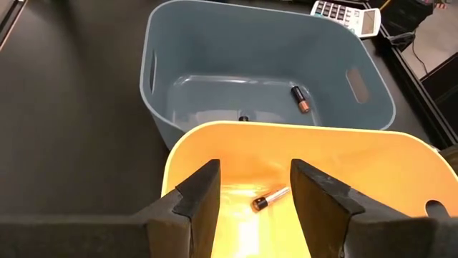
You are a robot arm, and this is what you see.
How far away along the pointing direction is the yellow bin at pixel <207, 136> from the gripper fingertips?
around 9.8 centimeters

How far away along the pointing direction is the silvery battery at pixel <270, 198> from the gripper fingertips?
around 14.5 centimeters

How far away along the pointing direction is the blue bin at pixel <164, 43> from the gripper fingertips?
around 22.6 centimeters

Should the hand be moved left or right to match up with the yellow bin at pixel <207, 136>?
left

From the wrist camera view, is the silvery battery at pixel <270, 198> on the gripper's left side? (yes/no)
no

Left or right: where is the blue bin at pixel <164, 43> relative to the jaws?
left

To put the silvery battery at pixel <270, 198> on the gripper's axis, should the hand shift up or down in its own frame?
down

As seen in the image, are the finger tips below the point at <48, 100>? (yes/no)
yes

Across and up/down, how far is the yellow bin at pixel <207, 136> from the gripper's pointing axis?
left by 3.0 centimeters; down by 2.4 centimeters

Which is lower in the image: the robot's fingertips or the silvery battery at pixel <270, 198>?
the silvery battery at pixel <270, 198>

